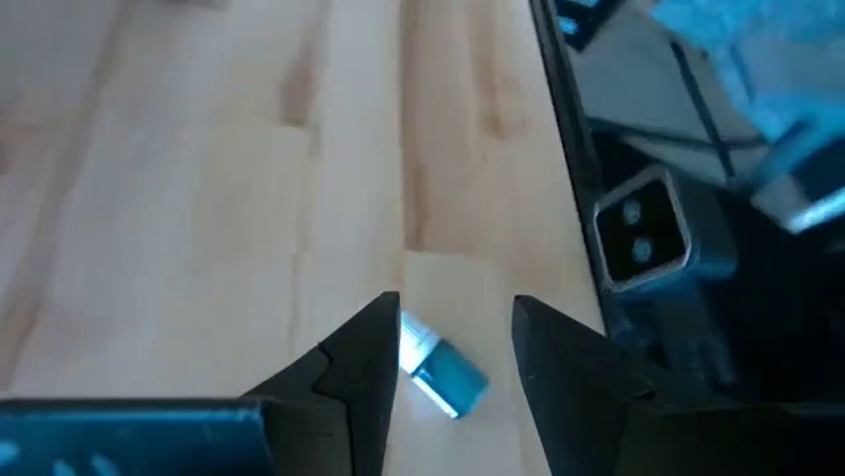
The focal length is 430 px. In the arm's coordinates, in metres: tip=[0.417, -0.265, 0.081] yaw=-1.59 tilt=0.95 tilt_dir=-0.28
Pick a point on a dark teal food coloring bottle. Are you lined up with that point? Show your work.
Dark teal food coloring bottle: pixel (444, 374)
Going straight down, the gripper lands at: (409, 366)
Offset right in the image ≈ 0.012 m
Offset up in the image ≈ -0.003 m
Image right, in the arm's axes = (cos(yaw), sin(yaw)) = (cos(-1.59), sin(-1.59)) = (-0.019, -1.000)
Image up, in the arm's axes = (-sin(yaw), cos(yaw)) = (1.000, -0.019)
Move = offset right × image right + offset up × image up = 0.012 × (-0.019, -1.000) + (-0.003) × (1.000, -0.019) = (-0.003, -0.012) m
New position = tip + move = (0.417, -0.265) + (-0.003, -0.012) = (0.414, -0.277) m
Length of the move = √((-0.003)² + (-0.012)²) = 0.012 m
Lined up (within 0.02 m)? 0.012 < 0.02, so yes
